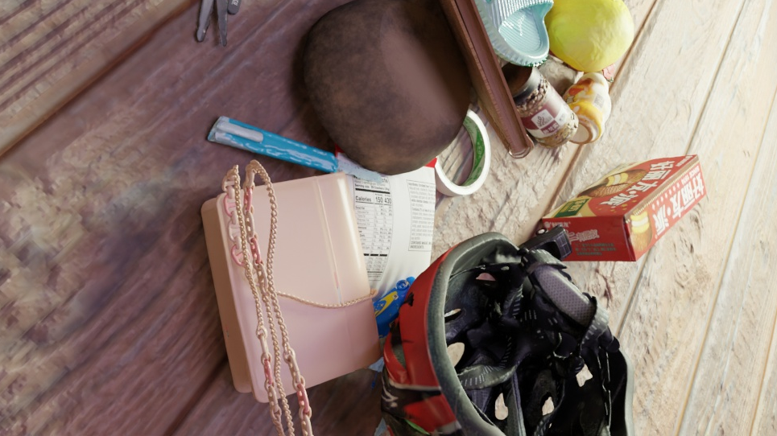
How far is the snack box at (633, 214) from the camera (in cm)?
93.8
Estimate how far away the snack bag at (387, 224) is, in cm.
66.4
